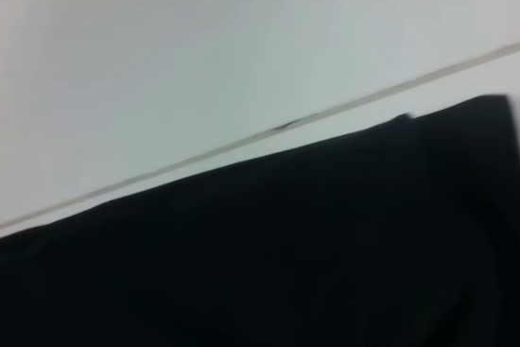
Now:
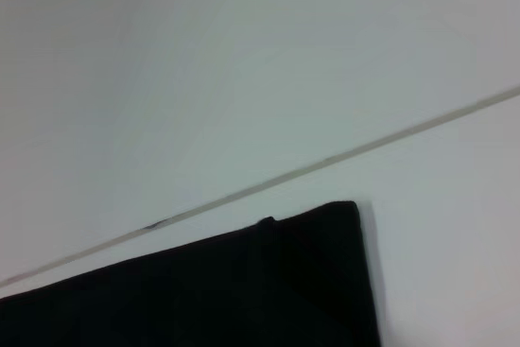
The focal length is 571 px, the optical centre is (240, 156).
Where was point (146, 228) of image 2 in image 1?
[275, 129]
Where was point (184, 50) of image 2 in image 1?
out of view
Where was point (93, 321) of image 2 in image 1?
[225, 219]
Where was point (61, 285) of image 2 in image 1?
[186, 184]
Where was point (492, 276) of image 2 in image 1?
out of view
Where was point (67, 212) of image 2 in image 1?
[185, 114]
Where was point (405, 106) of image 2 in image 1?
out of view
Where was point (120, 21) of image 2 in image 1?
out of view
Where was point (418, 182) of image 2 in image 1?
out of view
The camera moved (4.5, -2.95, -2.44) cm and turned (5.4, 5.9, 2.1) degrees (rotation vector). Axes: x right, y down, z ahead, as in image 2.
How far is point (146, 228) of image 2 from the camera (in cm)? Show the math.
In image 1: (275, 129)
Lens distortion: small
Corrected for the turn = (275, 129) rotated by (-5.4, -5.9, -2.1) degrees = (216, 183)
Parallax in x = 216 - 146 = 70 px
Pixels from centre = 216 - 240 = -24 px
Depth = (focal length × move right - pixels from centre × move ahead) / parallax = (571 × 4.5 - (-24) × (-2.44)) / 70 = (2569.5 - 58.56) / 70 = 2510.94 / 70 = 35.9 cm
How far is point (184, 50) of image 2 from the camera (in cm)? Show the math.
In image 1: out of view, so can't triangulate
Depth ≈ 47.7 cm
